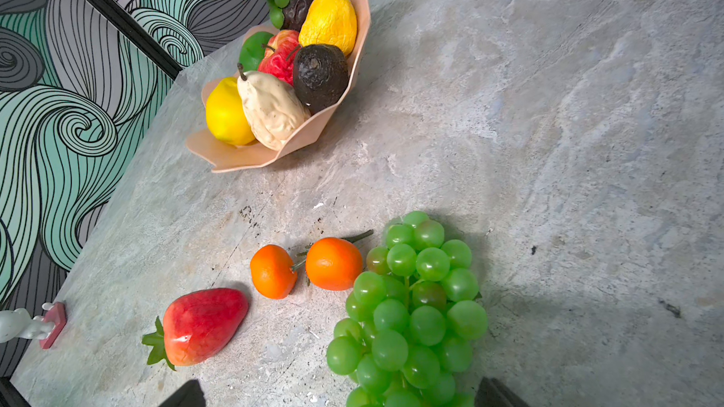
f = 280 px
Taking the strawberry at 201,327 as zero, is the gripper's sideways error toward the camera's right or left?
Answer:
Right
To give the green grapes at 407,327 more sideways clearance from the strawberry at 201,327, which way should the green grapes at 407,327 be slid in the image, left or right?
Answer:
Right
A rope from the camera is just long enough to reach the green grapes at 407,327. Would it reach the strawberry at 201,327 too?
Answer:
No
